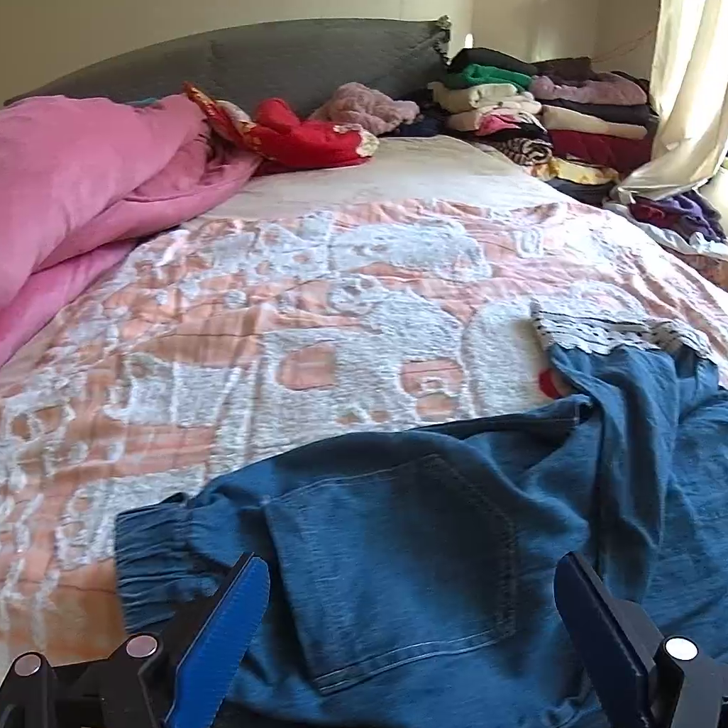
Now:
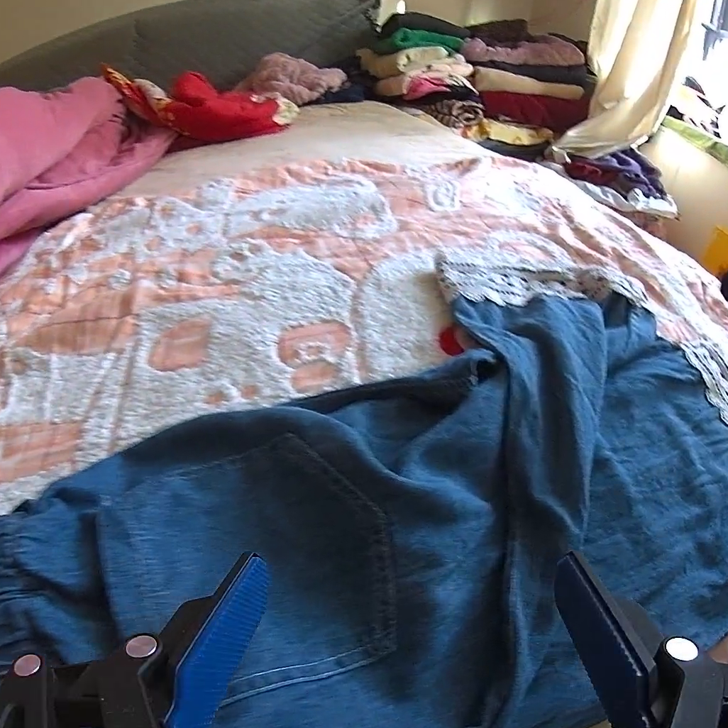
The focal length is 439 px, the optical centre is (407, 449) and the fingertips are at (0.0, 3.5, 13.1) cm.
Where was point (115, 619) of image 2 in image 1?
[288, 598]
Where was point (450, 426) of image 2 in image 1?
[560, 457]
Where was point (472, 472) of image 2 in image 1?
[574, 496]
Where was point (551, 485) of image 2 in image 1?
[635, 509]
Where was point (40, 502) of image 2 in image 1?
[202, 496]
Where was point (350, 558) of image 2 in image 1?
[482, 558]
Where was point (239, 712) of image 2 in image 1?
[400, 674]
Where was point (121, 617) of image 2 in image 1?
[294, 597]
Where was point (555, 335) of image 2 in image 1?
[637, 384]
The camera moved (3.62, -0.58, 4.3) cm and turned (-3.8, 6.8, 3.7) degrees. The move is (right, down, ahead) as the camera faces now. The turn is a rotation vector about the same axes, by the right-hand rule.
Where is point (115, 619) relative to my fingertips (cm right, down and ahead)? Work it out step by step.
Match in image 1: (288, 598)
Lens distortion: too large to triangulate
Estimated depth ≈ 11.5 cm
Right of the camera ≈ -9.8 cm
Down from the camera ≈ 5.7 cm
From the fingertips = (right, down, depth) - fingertips = (-9.8, 5.7, 11.5) - (0.0, 3.5, 13.1) = (-9.8, 2.2, -1.6) cm
Between the fingers? no
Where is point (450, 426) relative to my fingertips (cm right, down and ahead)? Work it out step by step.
Match in image 1: (560, 457)
Lens distortion: too large to triangulate
Estimated depth ≈ 19.7 cm
Right of the camera = (x - centre x) × depth / focal length = (450 - 407) × 19.7 / 439 = 1.9 cm
Down from the camera = (y - centre y) × depth / focal length = (426 - 449) × 19.7 / 439 = -1.0 cm
From the fingertips = (right, down, depth) - fingertips = (1.9, -1.0, 19.7) - (0.0, 3.5, 13.1) = (1.9, -4.5, 6.6) cm
Between the fingers? no
